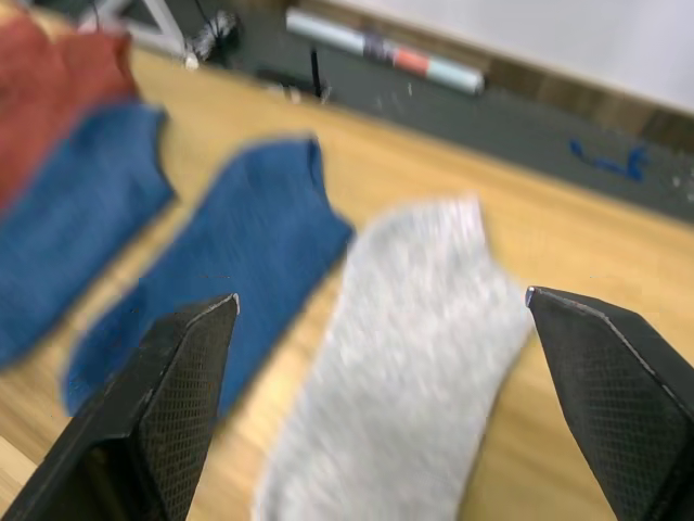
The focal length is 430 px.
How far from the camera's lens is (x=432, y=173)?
0.767 feet

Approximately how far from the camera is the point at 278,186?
0.794ft

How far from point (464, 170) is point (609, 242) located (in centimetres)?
7.9

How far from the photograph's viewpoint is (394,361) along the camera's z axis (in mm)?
196

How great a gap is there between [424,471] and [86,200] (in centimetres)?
24.8

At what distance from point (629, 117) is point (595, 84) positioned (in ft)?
0.373

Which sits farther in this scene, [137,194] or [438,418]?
[137,194]

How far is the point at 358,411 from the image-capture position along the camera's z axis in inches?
7.46

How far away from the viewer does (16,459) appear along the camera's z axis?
21.0cm

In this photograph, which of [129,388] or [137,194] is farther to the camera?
[137,194]

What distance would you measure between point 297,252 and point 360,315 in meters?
0.048

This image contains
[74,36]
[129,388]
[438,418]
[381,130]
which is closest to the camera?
[129,388]

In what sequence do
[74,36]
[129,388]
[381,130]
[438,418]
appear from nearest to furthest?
[129,388] < [438,418] < [381,130] < [74,36]

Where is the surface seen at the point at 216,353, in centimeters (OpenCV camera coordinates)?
(-2.8, 2.0, 8.9)

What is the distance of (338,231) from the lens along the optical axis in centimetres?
22.3

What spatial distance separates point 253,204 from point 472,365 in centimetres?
14.4

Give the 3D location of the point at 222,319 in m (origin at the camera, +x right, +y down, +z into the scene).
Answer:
(-0.028, 0.014, 0.095)

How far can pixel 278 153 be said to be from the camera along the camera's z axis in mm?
247

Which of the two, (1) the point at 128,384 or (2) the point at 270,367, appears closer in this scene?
(1) the point at 128,384

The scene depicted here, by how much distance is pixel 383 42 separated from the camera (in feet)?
3.662

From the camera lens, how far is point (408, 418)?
0.185 meters

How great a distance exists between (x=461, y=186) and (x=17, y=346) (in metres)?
0.252

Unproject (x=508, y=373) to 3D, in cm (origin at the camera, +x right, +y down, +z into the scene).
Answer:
(7.1, 5.2, 18.7)
